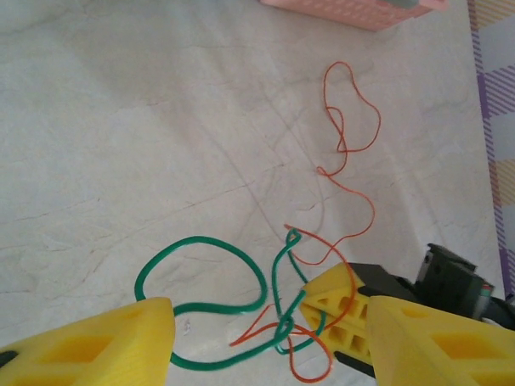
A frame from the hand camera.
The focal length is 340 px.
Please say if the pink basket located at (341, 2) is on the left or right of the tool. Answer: right
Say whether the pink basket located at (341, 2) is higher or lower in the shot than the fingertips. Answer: Higher.
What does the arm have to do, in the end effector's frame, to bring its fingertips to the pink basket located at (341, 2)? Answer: Right by 7.2 centimeters; up by 9.4 centimeters; forward by 29.8 centimeters.
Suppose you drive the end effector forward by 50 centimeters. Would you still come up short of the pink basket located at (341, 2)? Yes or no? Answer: No.
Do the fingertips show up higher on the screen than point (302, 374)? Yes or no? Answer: Yes.
